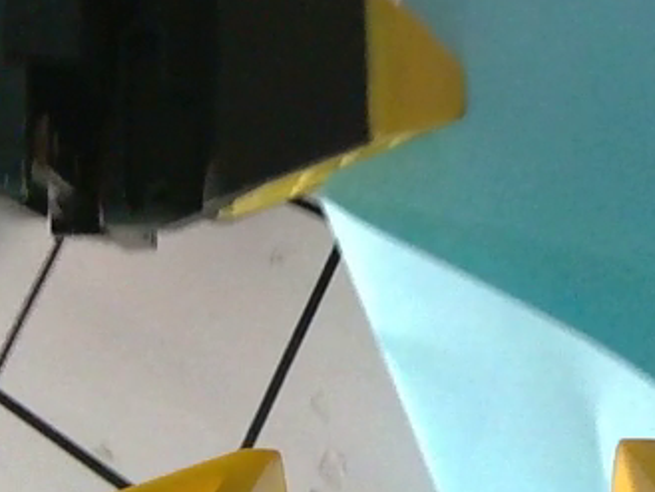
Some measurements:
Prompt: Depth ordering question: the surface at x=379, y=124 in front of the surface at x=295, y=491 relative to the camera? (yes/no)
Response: yes

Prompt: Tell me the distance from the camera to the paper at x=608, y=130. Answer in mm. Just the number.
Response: 204

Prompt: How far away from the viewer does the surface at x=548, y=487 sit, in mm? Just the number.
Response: 187

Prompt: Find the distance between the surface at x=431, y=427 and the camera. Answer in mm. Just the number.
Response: 201

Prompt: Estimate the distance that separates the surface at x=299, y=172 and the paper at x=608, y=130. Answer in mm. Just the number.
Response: 92

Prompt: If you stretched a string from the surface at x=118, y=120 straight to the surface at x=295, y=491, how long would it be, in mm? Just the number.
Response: 118

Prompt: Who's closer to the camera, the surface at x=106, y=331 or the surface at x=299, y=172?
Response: surface at x=299, y=172

